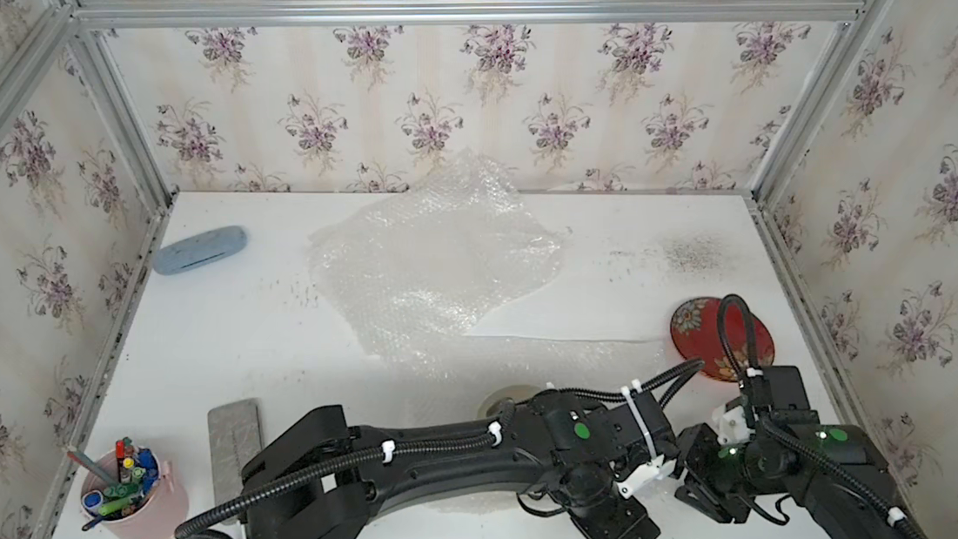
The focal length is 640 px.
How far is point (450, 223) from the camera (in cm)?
116.8
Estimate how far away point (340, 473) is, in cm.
48.7
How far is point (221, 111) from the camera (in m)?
1.116
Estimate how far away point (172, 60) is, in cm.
104.3
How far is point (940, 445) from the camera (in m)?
0.872
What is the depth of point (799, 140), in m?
1.154
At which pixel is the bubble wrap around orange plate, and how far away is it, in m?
(461, 233), 1.145 m
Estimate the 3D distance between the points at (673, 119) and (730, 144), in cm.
13.2
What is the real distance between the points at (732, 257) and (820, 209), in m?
0.174
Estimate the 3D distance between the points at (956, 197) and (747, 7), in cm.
38.7
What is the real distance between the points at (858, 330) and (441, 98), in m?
0.788
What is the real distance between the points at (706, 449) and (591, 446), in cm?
25.4
